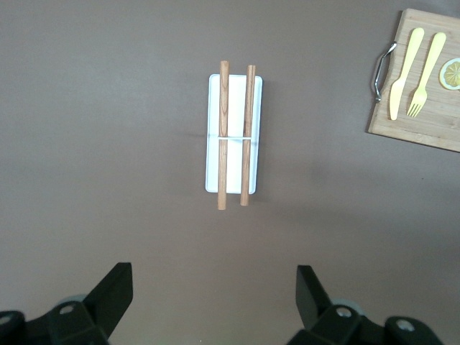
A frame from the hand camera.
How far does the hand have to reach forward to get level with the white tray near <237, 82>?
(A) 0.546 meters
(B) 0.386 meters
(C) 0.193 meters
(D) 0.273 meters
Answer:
(B)
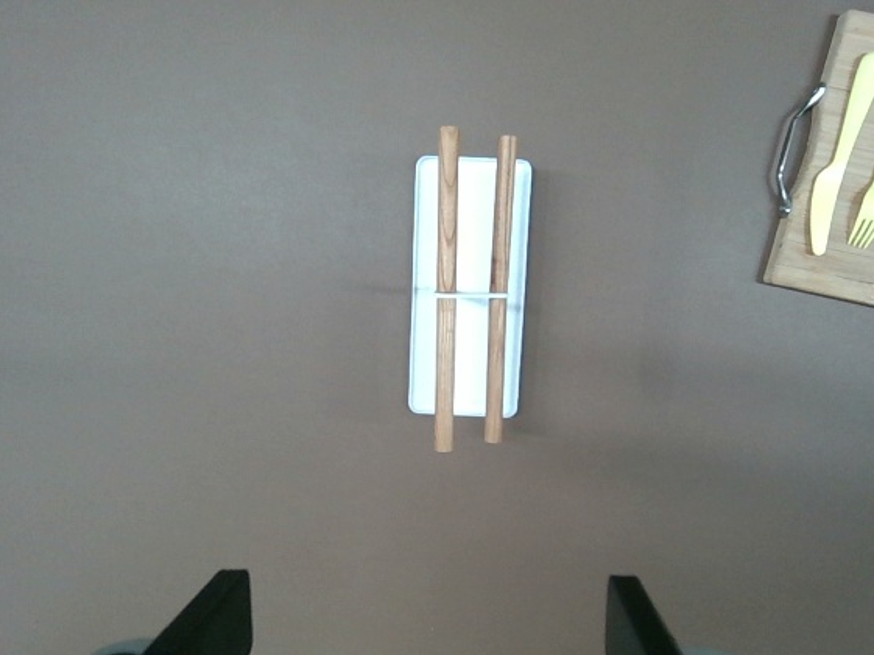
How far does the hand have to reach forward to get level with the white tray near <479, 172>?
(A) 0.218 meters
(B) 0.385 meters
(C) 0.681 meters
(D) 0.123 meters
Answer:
(B)
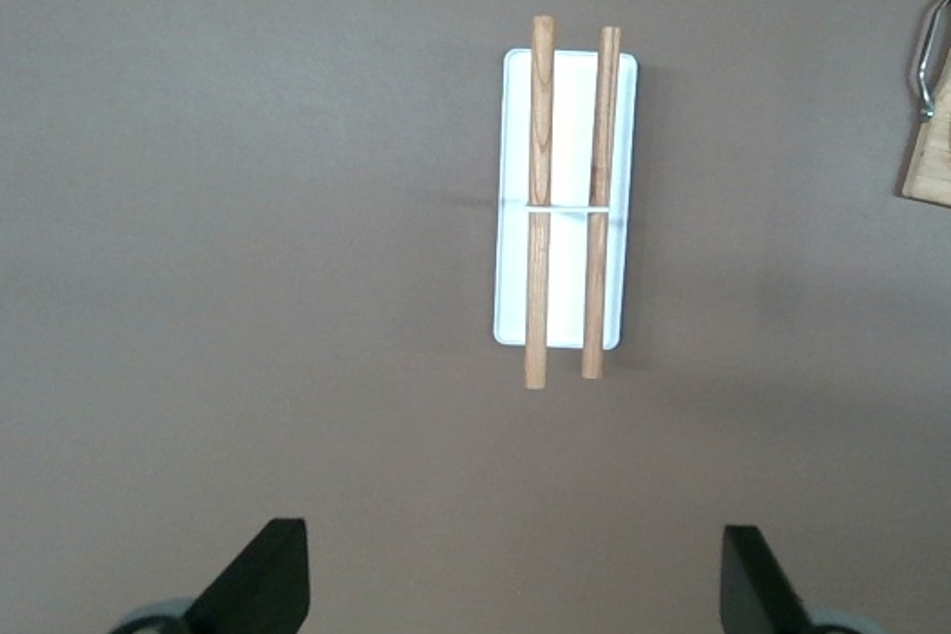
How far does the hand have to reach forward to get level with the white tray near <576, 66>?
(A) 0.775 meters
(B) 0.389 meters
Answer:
(B)
